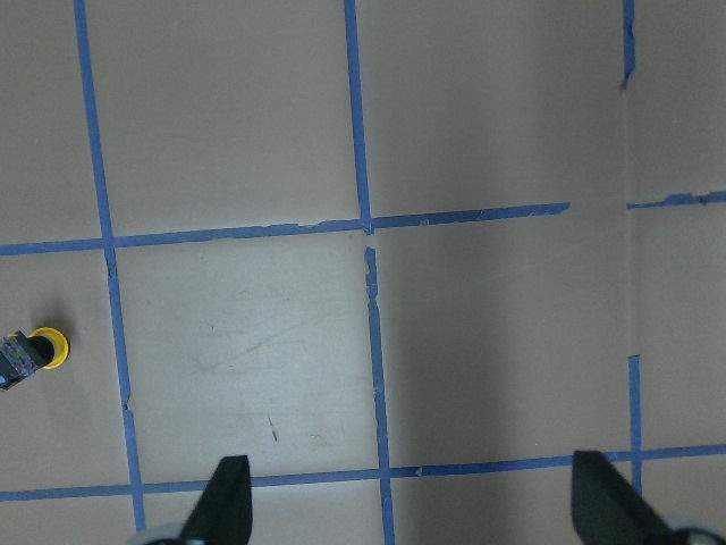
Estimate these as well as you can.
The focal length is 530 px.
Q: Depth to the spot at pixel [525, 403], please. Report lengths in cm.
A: 50 cm from the camera.
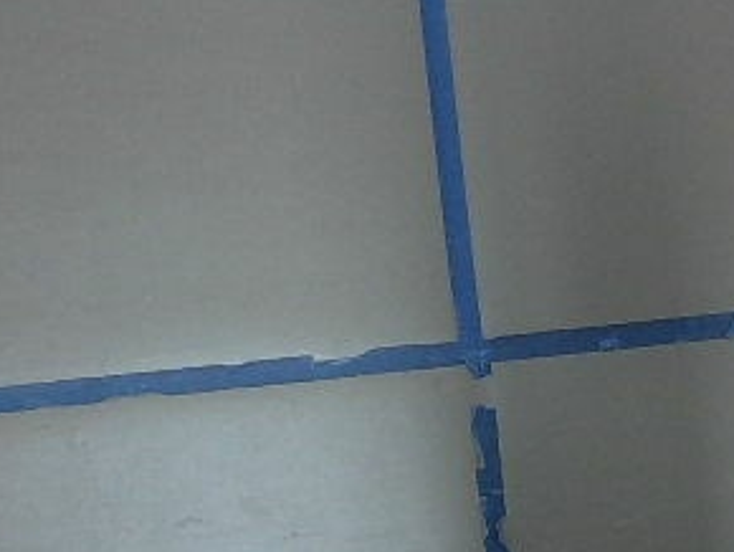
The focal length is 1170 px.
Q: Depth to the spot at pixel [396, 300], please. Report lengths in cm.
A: 46 cm from the camera.
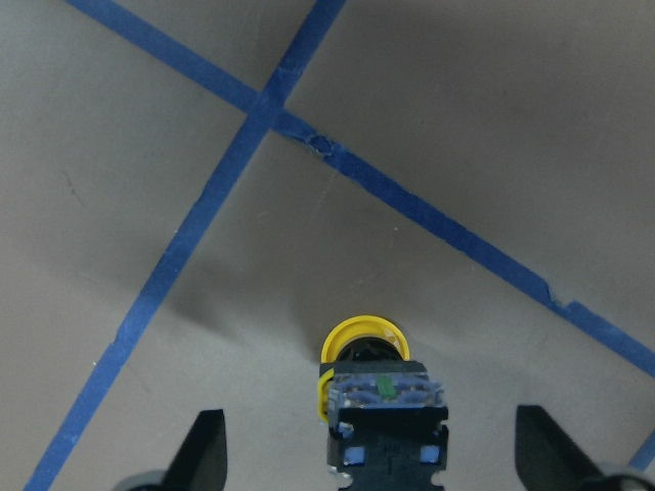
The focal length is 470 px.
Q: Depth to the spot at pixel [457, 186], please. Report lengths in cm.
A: 20 cm from the camera.
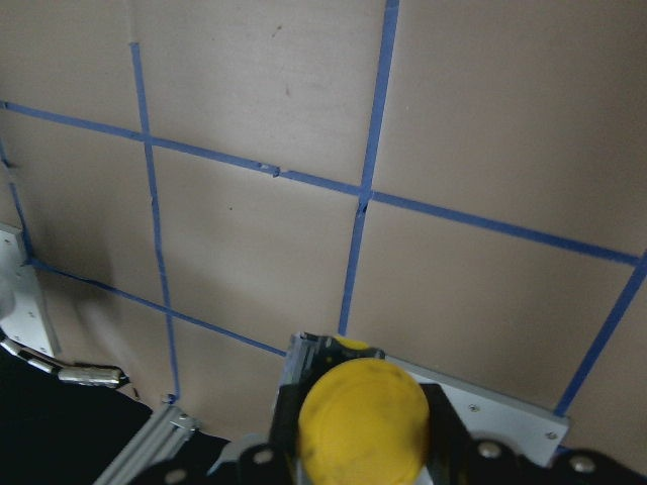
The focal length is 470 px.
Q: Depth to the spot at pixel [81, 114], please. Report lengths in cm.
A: 53 cm from the camera.
